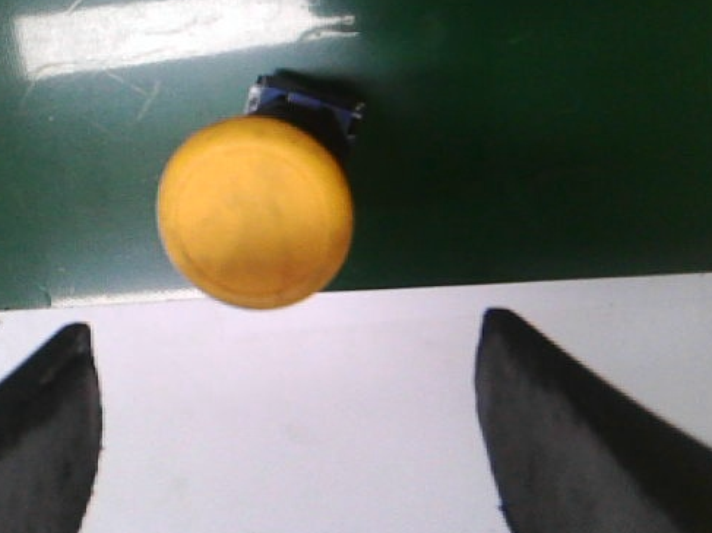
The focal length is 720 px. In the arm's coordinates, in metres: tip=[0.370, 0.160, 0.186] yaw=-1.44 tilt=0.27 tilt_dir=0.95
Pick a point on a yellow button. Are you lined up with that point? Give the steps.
Yellow button: pixel (253, 196)
Spot straight below the gripper: (361, 227)
Offset right in the picture ≈ -0.014 m
Offset up in the picture ≈ 0.023 m
Picture right, in the arm's axes = (cos(yaw), sin(yaw)) = (cos(-1.44), sin(-1.44)) = (0.130, -0.991)
Picture up, in the arm's axes = (-sin(yaw), cos(yaw)) = (0.991, 0.130)
Move = offset right × picture right + offset up × picture up = -0.014 × (0.130, -0.991) + 0.023 × (0.991, 0.130) = (0.021, 0.017) m
Target = tip + move = (0.370, 0.160) + (0.021, 0.017) = (0.391, 0.177) m
Length of the move = √(0.021² + 0.017²) = 0.027 m
Lined up (within 0.02 m)? 0.027 ≥ 0.02, so no
